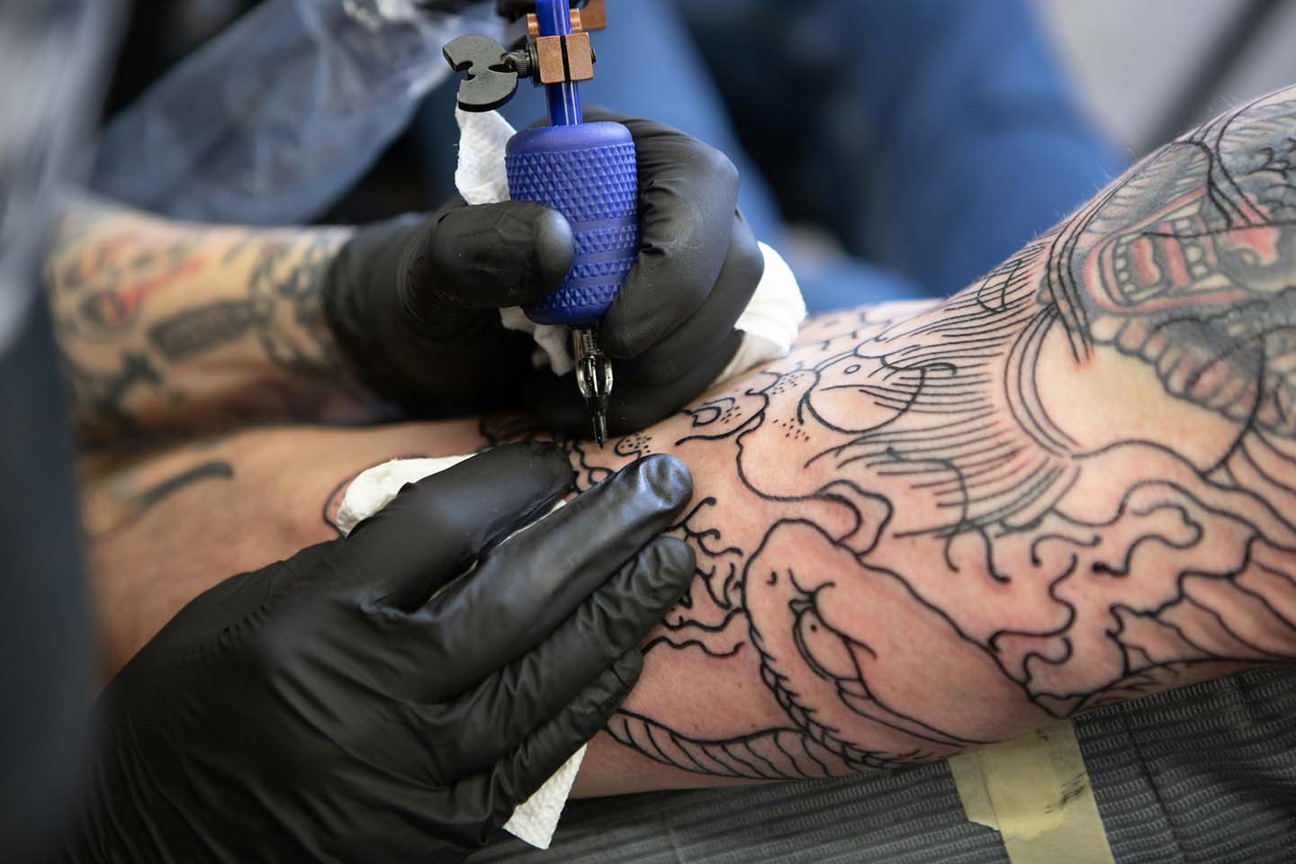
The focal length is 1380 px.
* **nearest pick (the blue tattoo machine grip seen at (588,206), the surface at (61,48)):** the surface at (61,48)
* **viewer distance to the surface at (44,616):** 303 mm
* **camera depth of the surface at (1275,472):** 335 mm
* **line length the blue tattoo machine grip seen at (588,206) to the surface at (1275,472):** 185 mm
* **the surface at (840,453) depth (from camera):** 383 mm
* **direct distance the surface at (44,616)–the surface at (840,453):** 205 mm
